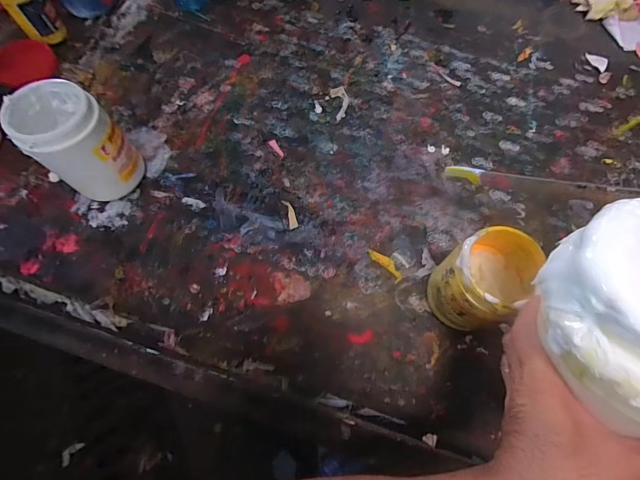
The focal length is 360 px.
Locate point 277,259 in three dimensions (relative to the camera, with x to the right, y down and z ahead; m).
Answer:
(-0.056, 0.026, 0.512)

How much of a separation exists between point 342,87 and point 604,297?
53.3cm

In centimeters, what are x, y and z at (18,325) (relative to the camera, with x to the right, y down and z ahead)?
(-37.8, 10.6, 49.2)

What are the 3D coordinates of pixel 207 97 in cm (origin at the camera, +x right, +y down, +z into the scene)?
(-19.3, -25.0, 62.2)

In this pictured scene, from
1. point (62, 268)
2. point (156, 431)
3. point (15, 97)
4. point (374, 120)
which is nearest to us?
point (15, 97)

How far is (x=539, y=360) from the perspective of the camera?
275mm

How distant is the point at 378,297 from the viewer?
1.606ft

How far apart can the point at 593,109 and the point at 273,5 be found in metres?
0.650

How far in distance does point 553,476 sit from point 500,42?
0.731 metres

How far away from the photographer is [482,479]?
0.259m

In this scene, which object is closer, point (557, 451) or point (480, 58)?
point (557, 451)

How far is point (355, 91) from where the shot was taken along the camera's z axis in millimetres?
619

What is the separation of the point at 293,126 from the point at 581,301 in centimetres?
48.8

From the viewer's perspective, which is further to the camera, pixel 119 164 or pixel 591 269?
pixel 119 164

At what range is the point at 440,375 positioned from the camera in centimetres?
45.9

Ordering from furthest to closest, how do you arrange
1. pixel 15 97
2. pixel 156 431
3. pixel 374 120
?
pixel 156 431 > pixel 374 120 > pixel 15 97

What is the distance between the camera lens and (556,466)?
232mm

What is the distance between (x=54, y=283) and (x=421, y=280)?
50.8cm

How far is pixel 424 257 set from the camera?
1.661 feet

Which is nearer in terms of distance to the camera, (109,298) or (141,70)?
(109,298)

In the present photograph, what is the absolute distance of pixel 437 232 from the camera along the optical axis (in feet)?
1.703

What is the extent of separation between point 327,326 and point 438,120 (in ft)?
1.296

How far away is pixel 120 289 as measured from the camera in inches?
19.92
